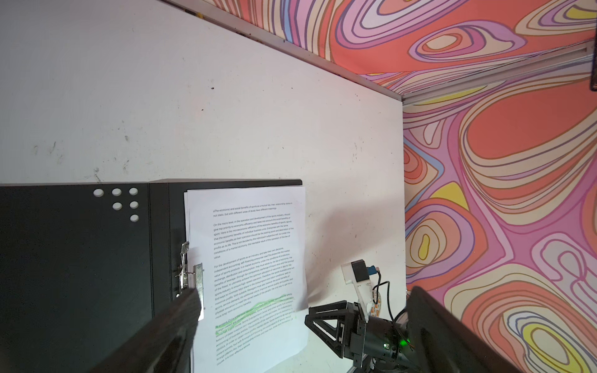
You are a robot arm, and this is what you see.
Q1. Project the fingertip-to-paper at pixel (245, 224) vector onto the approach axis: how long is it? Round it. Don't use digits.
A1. Twenty-two centimetres

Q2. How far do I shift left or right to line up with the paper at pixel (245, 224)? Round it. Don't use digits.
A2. Left: eight centimetres

